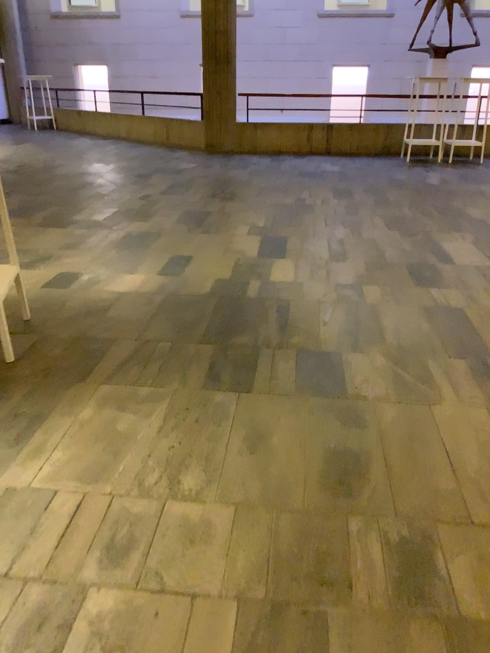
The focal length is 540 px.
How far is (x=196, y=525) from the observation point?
1468 mm

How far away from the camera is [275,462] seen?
5.63ft

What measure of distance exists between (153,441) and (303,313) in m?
1.25

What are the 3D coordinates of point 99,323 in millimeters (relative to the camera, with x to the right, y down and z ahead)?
(-713, 23, 2676)

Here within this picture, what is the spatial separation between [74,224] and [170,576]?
3613mm

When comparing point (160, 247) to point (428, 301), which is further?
point (160, 247)

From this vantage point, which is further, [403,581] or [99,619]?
[403,581]

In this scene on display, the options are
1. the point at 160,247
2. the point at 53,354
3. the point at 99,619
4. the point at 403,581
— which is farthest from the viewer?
the point at 160,247

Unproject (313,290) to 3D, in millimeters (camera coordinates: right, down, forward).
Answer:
(404, -165, 3129)

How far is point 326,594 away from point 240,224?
3.59 meters

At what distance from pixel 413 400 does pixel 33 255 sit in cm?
271

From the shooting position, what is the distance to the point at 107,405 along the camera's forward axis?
6.61ft

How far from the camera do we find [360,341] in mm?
2520

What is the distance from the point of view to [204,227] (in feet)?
14.6

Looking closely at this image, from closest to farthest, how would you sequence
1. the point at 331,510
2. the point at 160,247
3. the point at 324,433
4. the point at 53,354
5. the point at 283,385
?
1. the point at 331,510
2. the point at 324,433
3. the point at 283,385
4. the point at 53,354
5. the point at 160,247

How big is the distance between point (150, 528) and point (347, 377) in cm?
106

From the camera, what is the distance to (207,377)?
7.25 feet

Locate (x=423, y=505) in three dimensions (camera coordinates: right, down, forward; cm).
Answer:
(51, 53, 155)

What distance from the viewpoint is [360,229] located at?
448 cm

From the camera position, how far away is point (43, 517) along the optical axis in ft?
4.89

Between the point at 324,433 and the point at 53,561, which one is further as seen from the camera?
the point at 324,433

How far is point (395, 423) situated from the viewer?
1.92 m

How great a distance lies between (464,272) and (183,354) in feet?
6.70
